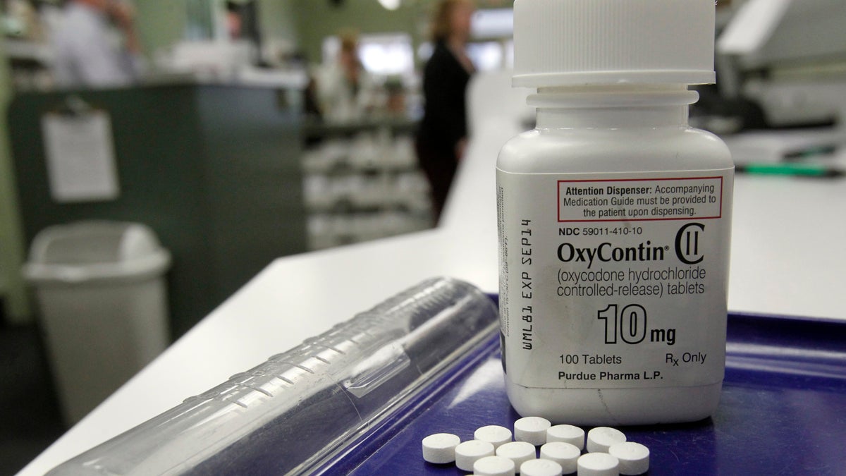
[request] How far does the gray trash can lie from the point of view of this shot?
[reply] 2.51 m
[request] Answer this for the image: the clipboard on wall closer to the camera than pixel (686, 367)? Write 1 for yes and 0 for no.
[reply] 0
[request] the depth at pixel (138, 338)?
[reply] 2.56 m
